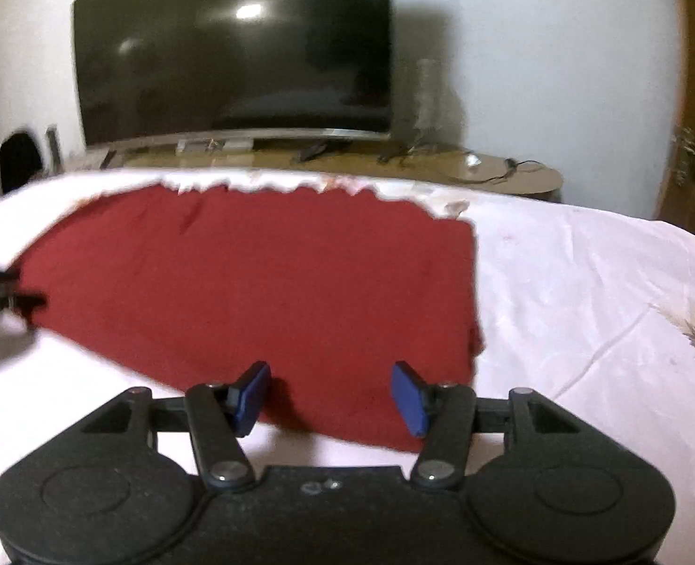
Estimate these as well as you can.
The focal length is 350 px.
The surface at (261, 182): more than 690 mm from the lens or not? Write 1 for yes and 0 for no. 0
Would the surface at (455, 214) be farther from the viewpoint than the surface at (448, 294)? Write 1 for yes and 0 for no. 1
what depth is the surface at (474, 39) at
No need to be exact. 834 mm
